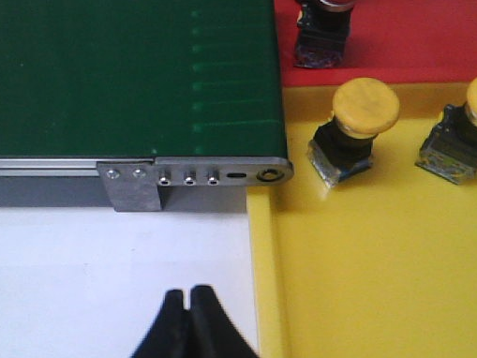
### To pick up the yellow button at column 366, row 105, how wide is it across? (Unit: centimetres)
Best guess: 3.7cm.

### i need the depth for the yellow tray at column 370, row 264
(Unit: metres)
The depth is 0.303m.

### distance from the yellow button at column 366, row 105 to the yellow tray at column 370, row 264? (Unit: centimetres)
approx 10.6cm

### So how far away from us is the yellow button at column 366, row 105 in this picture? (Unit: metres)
Estimated at 0.265m.

